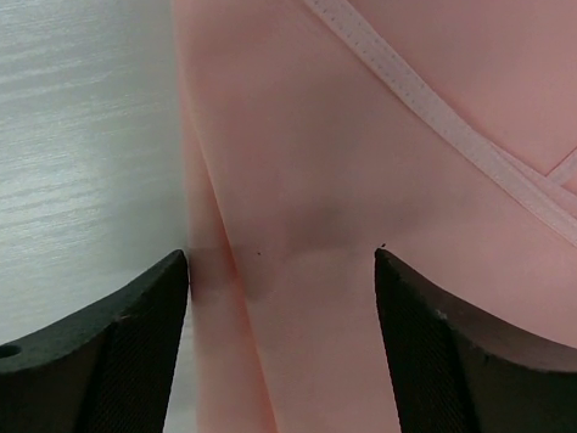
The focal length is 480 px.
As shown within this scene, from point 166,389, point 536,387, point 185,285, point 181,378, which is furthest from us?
point 181,378

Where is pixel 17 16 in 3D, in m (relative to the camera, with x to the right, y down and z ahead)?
(-0.071, -0.052, 0.120)

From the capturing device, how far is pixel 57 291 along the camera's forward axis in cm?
15.0

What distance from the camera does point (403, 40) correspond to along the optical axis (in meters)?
0.141

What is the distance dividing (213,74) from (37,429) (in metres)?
0.099

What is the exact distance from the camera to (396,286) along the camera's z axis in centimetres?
12.0

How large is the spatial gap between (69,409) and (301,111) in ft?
0.327

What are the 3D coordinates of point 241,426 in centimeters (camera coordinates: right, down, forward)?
(-1.7, 7.6, 17.7)

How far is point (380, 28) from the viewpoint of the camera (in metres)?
0.138

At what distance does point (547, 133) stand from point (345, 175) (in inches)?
2.91

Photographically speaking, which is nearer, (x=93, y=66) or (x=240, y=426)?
(x=93, y=66)

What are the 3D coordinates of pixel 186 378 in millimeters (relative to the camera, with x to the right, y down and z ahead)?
(-36, 57, 169)

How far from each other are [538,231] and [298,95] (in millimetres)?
105

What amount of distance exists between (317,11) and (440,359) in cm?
9.7

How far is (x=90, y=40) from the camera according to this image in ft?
0.412

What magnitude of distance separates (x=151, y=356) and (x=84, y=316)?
0.023 metres

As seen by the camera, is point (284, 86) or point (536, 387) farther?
point (284, 86)

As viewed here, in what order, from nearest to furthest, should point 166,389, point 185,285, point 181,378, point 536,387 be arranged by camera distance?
point 536,387 < point 166,389 < point 185,285 < point 181,378

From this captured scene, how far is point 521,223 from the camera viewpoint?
0.174 metres

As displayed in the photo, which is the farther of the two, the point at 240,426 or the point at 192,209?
the point at 240,426

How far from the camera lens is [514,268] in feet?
0.593

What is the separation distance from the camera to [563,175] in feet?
0.558

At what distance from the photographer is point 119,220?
0.146m
